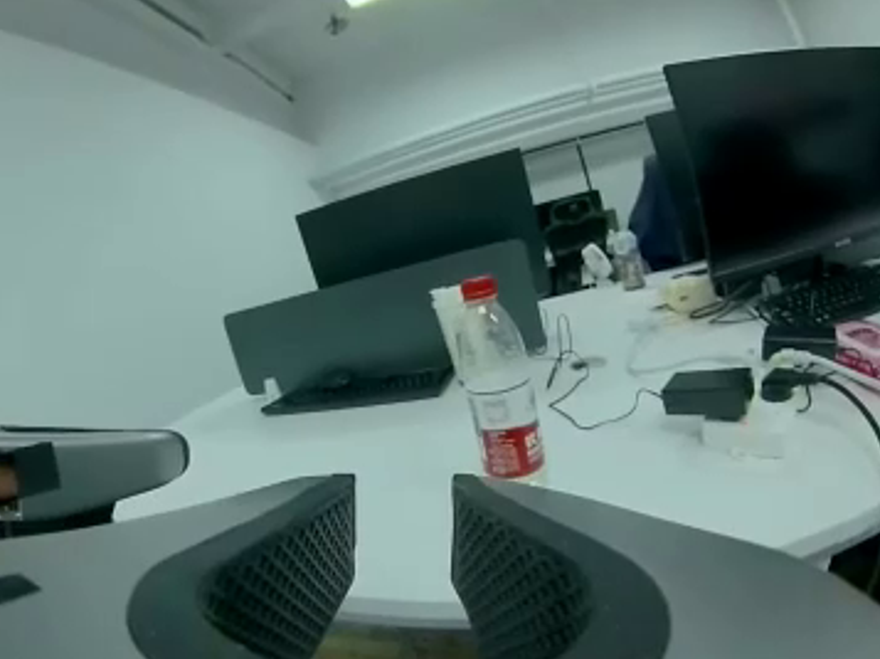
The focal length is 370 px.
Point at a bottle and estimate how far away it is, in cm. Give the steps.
Position in the image: (494, 361)
Edges: (468, 390), (530, 374)
Span in the image = sqrt((530 - 468)^2 + (390 - 374)^2) = 64 px
Real span ≈ 5.8 cm
Depth = focal length * real span / span in the image = 370 * 5.8 / 64 = 33.5 cm
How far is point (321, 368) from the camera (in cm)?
89.6
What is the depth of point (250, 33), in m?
2.513
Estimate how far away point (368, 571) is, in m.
0.298
